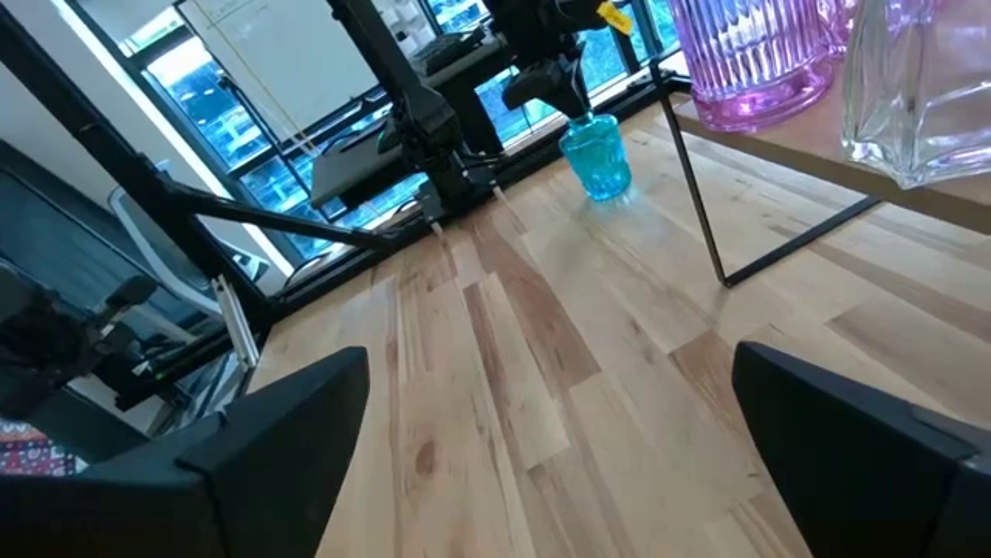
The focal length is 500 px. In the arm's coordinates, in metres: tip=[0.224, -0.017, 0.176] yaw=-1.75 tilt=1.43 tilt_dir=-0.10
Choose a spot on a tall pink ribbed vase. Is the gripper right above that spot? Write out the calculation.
Tall pink ribbed vase: at (754, 45)
Going straight down, the gripper lands: below the image
Gap right in the image ≈ 0.115 m
Gap up in the image ≈ 0.169 m
Image right, in the arm's axes = (cos(yaw), sin(yaw)) = (cos(-1.75), sin(-1.75)) = (-0.178, -0.984)
Image up, in the arm's axes = (-sin(yaw), cos(yaw)) = (0.984, -0.178)
Move = gap right * image right + gap up * image up = 0.115 * (-0.178, -0.984) + 0.169 * (0.984, -0.178) = (0.146, -0.143) m
Target = tip + move = (0.224, -0.017) + (0.146, -0.143) = (0.370, -0.160) m
Distance to move = sqrt(0.146^2 + (-0.143)^2) = 0.204 m
Lined up (within 0.02 m)? 0.204 >= 0.02, so no
